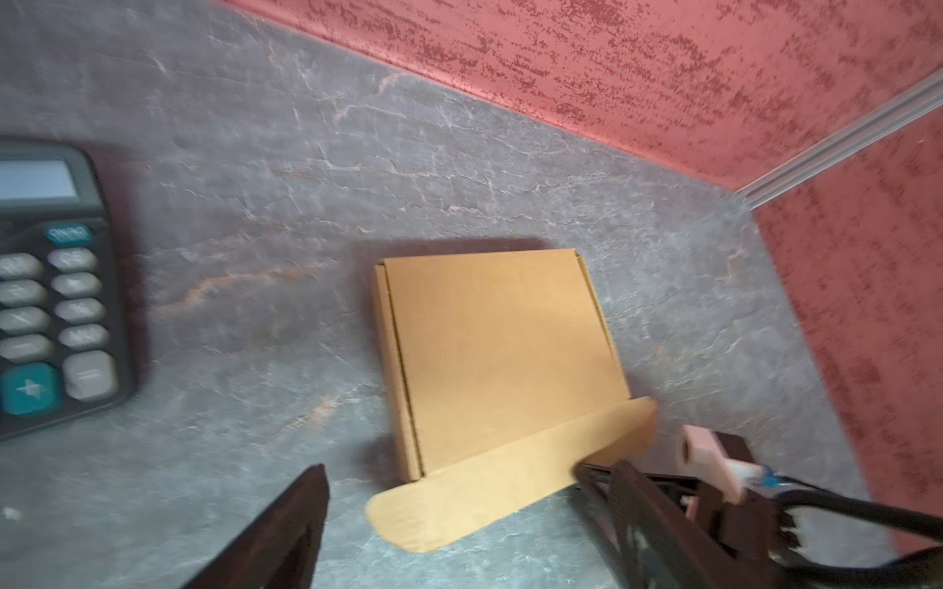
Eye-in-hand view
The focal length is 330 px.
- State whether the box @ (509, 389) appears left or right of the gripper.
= right
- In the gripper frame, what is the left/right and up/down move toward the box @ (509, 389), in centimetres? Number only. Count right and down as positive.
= [3.3, 8.4]
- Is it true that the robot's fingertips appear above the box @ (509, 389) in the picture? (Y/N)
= N
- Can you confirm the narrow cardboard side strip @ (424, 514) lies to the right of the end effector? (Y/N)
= N
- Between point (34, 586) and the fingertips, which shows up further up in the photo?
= the fingertips
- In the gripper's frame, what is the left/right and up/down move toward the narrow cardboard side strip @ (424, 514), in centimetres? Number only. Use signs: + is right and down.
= [-2.5, 11.4]
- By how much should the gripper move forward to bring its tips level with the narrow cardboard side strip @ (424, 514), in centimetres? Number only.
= 6.2
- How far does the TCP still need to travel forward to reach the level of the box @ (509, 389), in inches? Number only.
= 5.1
